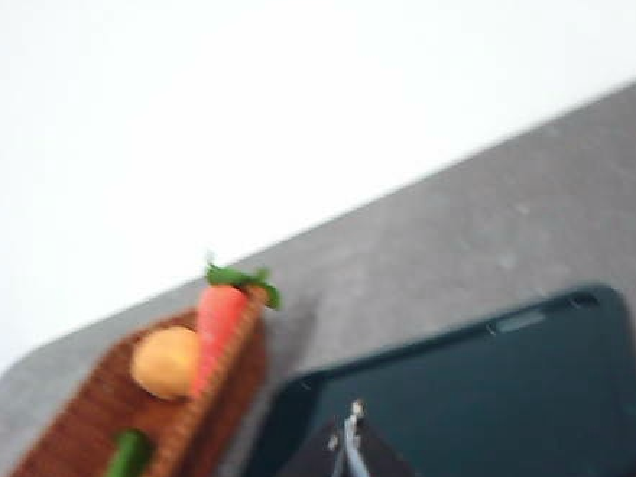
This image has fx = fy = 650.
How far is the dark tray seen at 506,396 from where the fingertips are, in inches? Distance is 10.9 in.
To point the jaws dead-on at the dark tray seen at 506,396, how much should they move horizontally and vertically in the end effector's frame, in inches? Go 3.8 in to the right and 4.6 in down.
